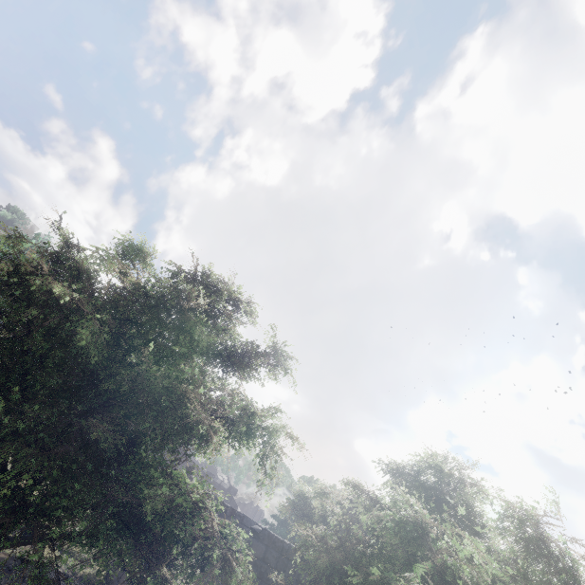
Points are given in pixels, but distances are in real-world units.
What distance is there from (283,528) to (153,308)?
48722mm

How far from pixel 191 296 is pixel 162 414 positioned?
2.32m

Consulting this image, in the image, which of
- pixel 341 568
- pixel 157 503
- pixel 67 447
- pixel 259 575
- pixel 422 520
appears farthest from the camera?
pixel 259 575

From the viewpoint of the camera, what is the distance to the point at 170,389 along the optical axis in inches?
205

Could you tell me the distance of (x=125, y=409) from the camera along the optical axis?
16.7ft

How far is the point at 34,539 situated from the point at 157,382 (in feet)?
8.63

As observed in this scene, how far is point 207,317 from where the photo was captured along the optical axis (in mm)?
7310

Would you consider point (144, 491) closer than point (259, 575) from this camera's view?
Yes

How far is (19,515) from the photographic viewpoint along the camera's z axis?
428 cm

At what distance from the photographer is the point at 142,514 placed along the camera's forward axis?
408cm

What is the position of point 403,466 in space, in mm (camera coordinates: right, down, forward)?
(3013, 4792, 8165)

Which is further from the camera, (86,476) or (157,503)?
(86,476)

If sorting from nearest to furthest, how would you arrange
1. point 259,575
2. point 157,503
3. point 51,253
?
point 157,503
point 51,253
point 259,575

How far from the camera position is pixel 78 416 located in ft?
15.8

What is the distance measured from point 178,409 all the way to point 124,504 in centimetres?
156

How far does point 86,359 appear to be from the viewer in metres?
5.27

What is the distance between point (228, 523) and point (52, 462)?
8.38 ft

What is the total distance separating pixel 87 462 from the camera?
190 inches

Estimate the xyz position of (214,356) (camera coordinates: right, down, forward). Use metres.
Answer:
(-1.82, 1.52, 7.07)

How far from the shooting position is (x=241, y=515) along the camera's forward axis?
1501 cm

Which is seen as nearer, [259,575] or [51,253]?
[51,253]

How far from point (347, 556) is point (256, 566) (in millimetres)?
5744

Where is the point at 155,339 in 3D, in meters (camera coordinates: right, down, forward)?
(-3.25, 1.16, 7.17)
